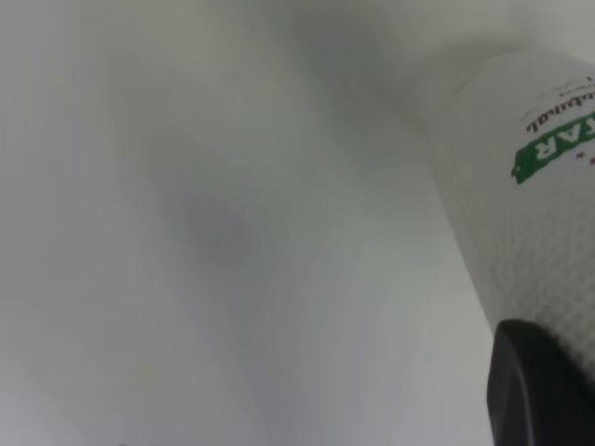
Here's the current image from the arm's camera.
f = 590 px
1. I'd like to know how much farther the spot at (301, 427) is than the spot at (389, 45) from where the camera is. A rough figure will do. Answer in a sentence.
It's 0.06 metres deeper.
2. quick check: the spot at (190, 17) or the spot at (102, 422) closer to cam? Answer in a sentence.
Pretty sure it's the spot at (190, 17).
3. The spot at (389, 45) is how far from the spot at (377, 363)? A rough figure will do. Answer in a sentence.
The distance is about 0.15 metres.
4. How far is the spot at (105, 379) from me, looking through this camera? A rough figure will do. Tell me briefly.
Maybe 0.30 metres.
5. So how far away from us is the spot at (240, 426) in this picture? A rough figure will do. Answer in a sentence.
The depth is 0.30 metres.
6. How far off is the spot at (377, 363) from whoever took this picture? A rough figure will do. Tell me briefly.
0.28 metres from the camera.
